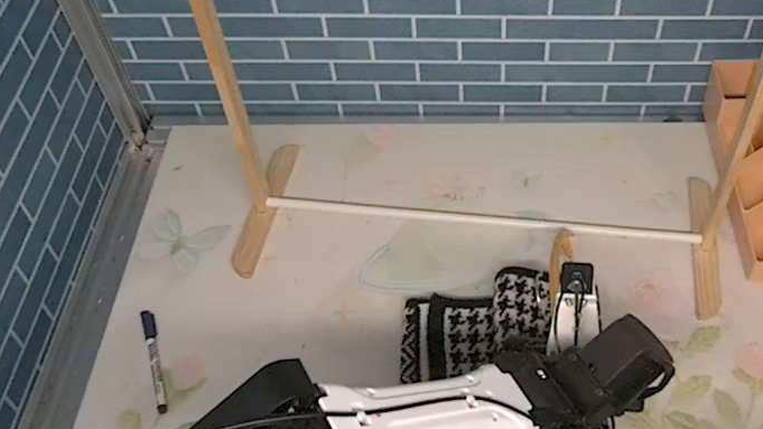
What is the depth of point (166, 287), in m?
1.058
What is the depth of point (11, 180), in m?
0.955
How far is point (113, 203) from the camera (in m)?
1.197
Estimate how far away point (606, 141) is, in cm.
121.6
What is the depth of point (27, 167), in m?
0.991
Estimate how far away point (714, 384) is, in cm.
96.9
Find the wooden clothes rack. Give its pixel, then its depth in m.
(270, 185), 1.120 m
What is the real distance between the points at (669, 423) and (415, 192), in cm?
46.5
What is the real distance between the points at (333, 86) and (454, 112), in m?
0.184
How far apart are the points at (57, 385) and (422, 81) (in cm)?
62.2
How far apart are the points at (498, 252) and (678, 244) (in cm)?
23.7
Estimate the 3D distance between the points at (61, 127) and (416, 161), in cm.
46.9
